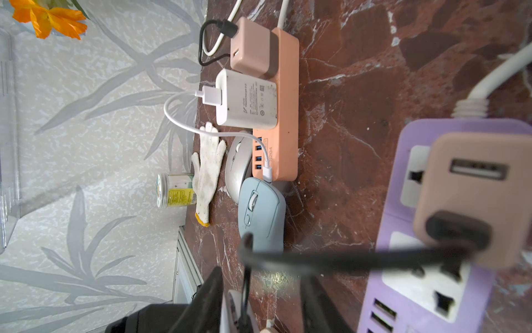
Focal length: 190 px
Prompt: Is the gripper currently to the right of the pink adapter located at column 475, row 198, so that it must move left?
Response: No

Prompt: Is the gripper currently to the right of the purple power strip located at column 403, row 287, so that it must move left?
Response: No

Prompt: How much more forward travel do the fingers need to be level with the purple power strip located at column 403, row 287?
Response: Around 0.9 cm

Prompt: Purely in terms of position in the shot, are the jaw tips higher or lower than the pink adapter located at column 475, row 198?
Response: Lower

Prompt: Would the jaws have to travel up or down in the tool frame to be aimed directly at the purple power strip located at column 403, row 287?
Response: Down

